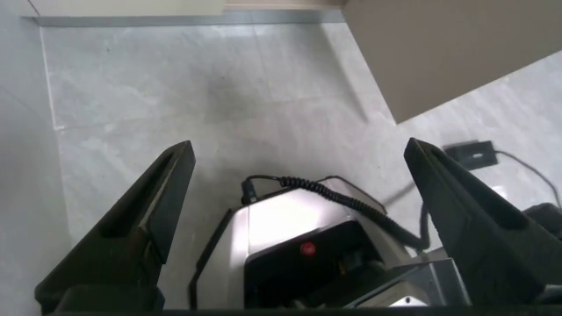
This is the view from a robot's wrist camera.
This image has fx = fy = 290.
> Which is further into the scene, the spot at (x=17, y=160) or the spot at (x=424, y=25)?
the spot at (x=424, y=25)
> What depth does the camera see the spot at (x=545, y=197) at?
1218 mm
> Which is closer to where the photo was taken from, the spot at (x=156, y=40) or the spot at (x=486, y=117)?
the spot at (x=156, y=40)
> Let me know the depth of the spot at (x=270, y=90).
865 mm
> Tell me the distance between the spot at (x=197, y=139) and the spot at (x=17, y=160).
363 mm
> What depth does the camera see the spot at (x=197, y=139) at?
762 mm
